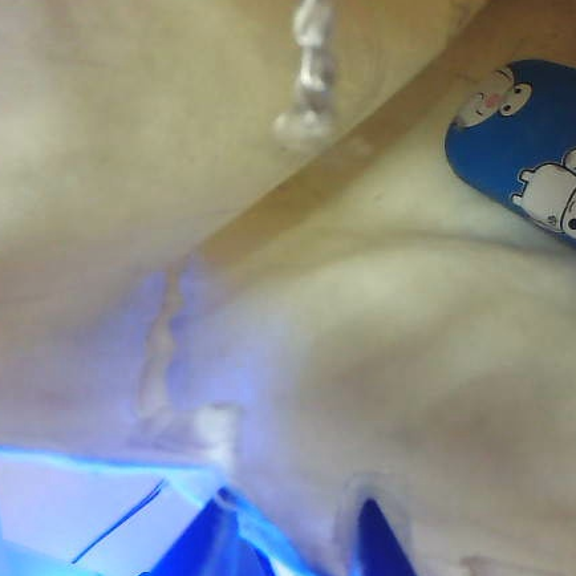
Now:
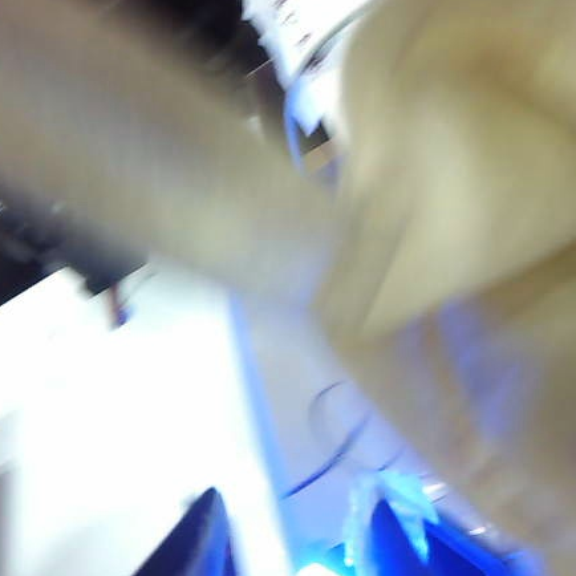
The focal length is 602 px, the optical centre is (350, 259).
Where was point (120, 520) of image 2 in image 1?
out of view
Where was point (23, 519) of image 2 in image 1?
out of view
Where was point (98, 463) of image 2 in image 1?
out of view
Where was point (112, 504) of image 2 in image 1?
out of view
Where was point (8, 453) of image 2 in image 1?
out of view
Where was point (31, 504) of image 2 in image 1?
out of view
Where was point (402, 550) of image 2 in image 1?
on the gripper
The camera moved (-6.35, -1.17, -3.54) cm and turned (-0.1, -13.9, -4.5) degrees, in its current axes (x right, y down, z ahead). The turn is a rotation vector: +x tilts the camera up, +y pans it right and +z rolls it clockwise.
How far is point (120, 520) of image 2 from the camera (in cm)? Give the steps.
Match in image 1: out of view, so can't triangulate
Estimated depth ~ 40.0 cm
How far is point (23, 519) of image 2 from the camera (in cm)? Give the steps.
Match in image 1: out of view, so can't triangulate
Estimated depth ~ 44.6 cm
